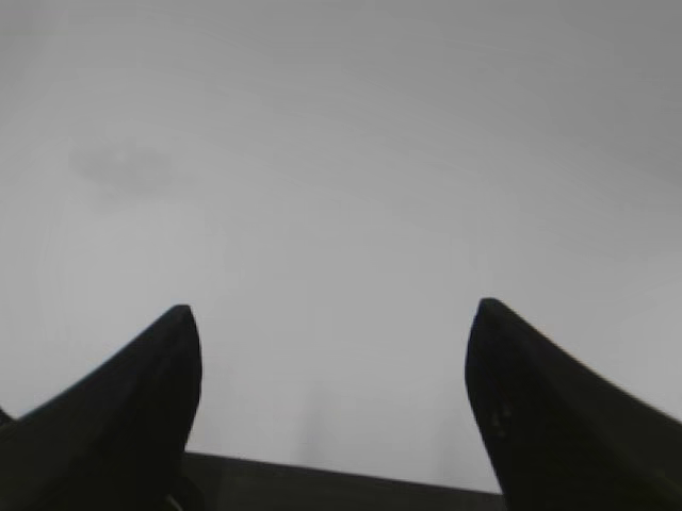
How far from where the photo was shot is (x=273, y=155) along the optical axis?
302 mm

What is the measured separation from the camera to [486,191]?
31.9 cm

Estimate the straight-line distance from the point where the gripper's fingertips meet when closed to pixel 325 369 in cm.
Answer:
15.9

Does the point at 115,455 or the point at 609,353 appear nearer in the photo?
the point at 115,455

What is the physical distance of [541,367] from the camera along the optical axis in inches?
3.51

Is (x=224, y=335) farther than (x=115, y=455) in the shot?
Yes

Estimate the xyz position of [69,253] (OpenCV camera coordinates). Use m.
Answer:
(-0.139, 0.009, 0.268)

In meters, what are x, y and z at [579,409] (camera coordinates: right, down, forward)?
(0.035, 0.025, 0.077)

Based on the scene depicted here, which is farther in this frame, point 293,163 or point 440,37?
point 440,37

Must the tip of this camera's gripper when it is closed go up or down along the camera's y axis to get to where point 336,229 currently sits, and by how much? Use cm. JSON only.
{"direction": "up", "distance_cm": 2.9}

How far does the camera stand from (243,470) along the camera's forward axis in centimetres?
25.0

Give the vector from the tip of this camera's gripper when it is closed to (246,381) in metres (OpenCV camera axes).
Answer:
(-0.048, 0.048, 0.145)

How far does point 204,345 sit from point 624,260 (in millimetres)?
253

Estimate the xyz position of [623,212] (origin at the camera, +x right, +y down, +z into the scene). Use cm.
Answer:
(17.6, -1.5, 33.2)

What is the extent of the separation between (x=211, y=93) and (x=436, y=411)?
218 millimetres

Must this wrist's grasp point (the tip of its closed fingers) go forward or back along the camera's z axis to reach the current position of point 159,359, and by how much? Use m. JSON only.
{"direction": "back", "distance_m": 0.027}

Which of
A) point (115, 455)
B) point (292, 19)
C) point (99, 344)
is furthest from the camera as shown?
point (292, 19)

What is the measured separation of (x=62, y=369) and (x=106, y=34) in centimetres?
18.7

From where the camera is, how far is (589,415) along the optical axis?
0.076 m

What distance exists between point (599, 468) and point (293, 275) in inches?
8.85

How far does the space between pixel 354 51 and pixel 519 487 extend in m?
0.284

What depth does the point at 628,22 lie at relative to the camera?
373 millimetres

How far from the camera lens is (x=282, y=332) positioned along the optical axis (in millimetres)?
276

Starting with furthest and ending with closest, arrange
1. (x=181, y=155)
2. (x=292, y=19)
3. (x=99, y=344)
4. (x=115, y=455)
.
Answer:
(x=292, y=19)
(x=181, y=155)
(x=99, y=344)
(x=115, y=455)

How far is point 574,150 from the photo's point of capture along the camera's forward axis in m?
0.337

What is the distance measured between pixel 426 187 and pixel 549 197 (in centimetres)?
7.9

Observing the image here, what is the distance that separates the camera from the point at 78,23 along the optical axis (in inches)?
11.90
